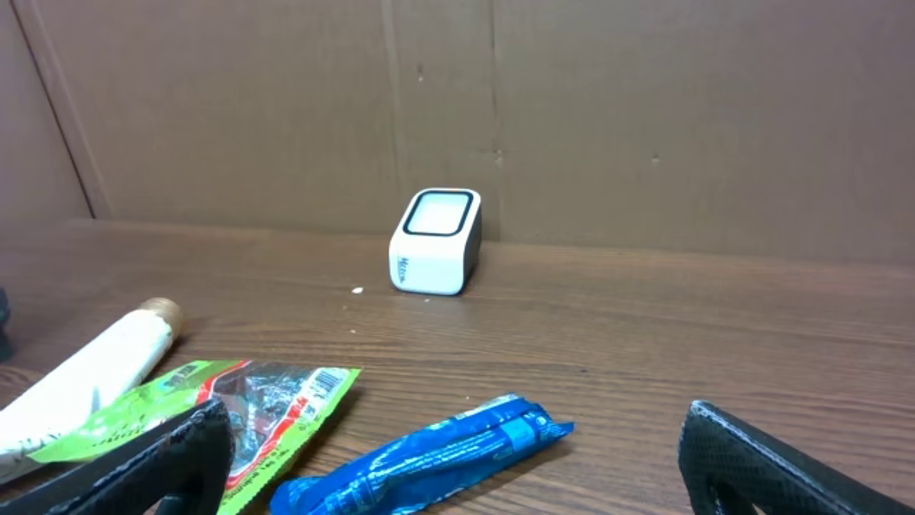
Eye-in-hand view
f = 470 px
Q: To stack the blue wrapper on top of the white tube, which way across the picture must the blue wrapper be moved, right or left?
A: left
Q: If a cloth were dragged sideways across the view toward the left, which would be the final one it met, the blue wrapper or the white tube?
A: the white tube
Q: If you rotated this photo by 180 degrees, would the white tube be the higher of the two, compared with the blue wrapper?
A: no
